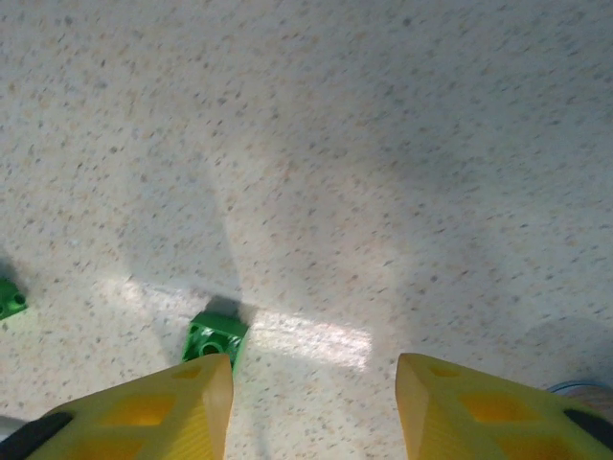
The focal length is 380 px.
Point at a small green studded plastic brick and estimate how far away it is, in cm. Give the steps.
Position in the image: (214, 333)
Edge pixels: (188, 334), (240, 347)
Size in pixels = sqrt((240 - 188)**2 + (347 - 334)**2) = 54 px
Actual size ~ 3.0 cm
Distance from the camera = focal length * actual size / size in pixels = 380 * 3.0 / 54 = 21.1 cm
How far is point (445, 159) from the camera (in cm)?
21.2
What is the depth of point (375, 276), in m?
0.223
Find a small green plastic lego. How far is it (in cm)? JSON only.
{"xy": [11, 299], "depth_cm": 22.5}
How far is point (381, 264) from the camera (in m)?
0.222
